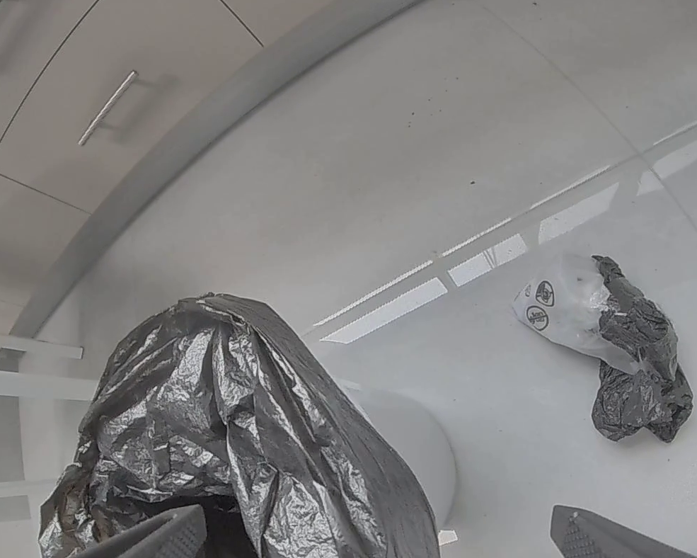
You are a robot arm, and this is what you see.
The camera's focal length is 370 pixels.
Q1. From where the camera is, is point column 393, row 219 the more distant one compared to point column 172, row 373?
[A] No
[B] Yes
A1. [B] Yes

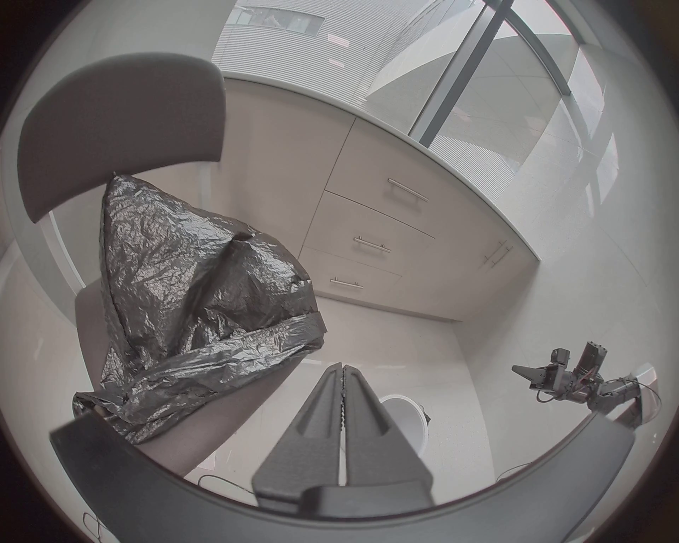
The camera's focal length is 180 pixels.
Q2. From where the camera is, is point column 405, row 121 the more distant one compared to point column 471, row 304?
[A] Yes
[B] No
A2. [B] No

